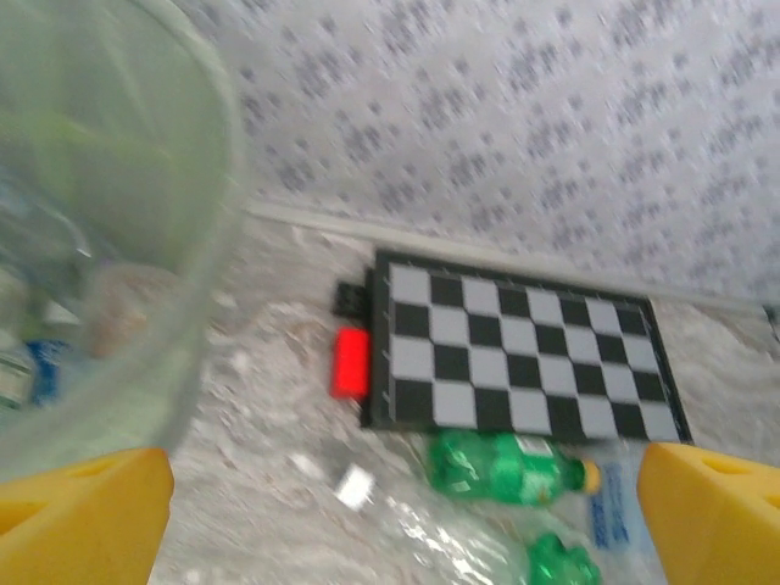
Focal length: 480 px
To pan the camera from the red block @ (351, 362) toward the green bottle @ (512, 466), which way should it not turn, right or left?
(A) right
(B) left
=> B
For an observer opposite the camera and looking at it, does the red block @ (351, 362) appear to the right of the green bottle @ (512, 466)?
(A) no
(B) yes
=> B
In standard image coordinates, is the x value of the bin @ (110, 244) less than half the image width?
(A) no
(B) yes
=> B
